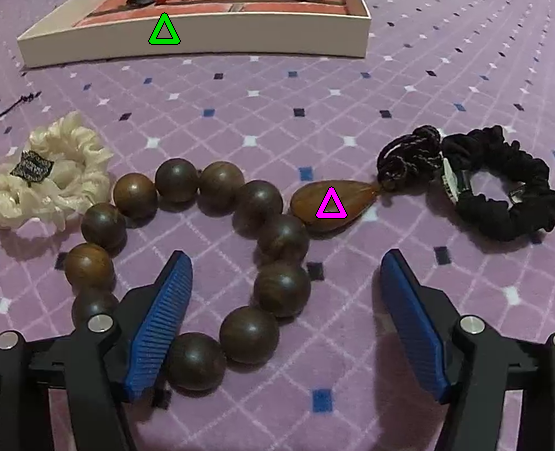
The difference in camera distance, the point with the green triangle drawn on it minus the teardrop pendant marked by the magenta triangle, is 88 millimeters.
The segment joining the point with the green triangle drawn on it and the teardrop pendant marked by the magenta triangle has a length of 201 millimeters.
